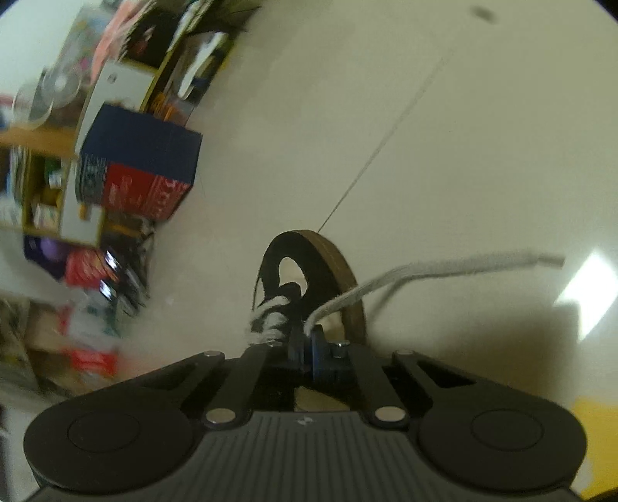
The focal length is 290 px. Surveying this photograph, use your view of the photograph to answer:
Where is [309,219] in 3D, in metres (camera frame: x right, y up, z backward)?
(0.002, 0.042, -0.285)

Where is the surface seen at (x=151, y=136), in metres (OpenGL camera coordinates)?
(-0.390, 0.315, -0.596)

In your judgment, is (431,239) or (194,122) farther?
(194,122)

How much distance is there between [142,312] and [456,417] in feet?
2.87

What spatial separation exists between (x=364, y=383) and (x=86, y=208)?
127.2 cm

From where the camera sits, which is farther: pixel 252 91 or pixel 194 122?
pixel 194 122

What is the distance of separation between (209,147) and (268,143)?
0.863ft

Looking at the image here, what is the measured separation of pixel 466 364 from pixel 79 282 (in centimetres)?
159.0

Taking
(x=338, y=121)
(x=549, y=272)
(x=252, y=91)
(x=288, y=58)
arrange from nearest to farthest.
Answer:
(x=549, y=272) → (x=338, y=121) → (x=288, y=58) → (x=252, y=91)

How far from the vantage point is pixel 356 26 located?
0.29 meters

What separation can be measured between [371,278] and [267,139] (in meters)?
0.28

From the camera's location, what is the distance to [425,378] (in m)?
0.07

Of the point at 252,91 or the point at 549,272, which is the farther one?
the point at 252,91

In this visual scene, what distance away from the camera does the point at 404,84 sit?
0.22 m

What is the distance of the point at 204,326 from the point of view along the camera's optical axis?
1.361 feet

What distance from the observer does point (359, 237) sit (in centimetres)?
23.4

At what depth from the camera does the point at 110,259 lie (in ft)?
2.68

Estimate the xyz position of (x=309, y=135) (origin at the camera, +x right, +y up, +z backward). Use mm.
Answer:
(3, 147, -313)

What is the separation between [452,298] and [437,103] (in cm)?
16.0

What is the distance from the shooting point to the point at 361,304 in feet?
0.71

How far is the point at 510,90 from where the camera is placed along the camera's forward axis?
14.8 centimetres

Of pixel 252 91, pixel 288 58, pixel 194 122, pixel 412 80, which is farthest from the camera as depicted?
pixel 194 122

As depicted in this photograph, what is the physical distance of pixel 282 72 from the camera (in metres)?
0.41
